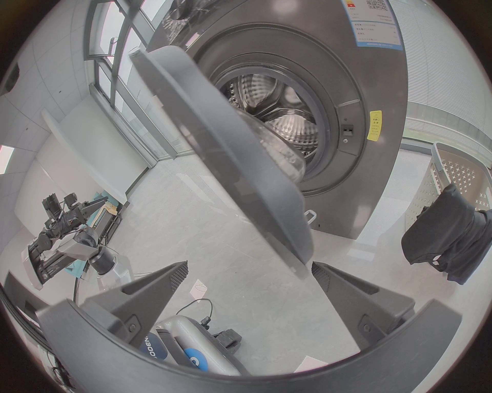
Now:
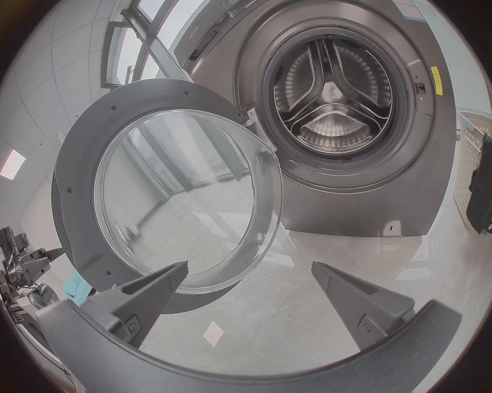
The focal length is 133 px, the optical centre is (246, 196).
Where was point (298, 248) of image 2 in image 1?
[250, 224]
